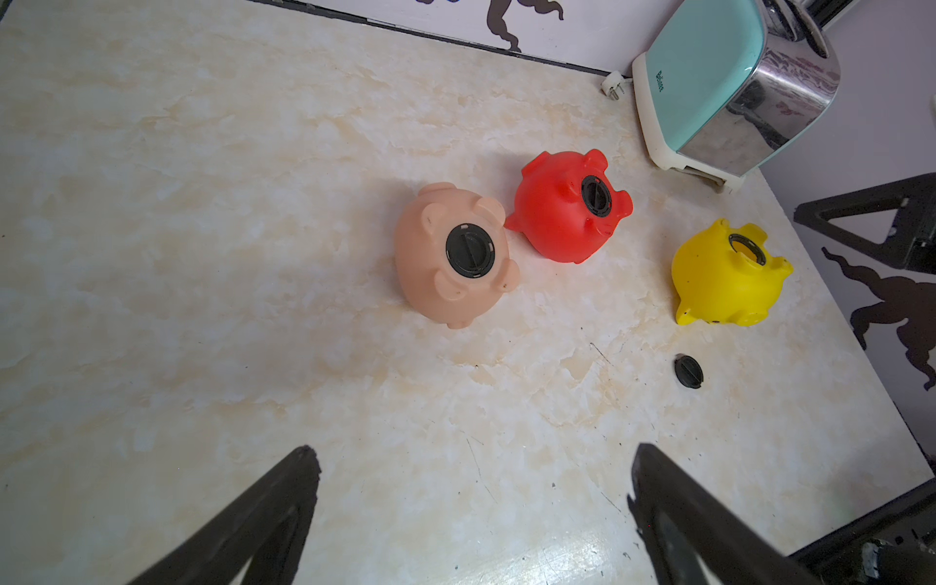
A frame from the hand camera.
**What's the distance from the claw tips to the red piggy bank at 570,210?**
10.9 in

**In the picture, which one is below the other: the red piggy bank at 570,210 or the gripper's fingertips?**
the gripper's fingertips

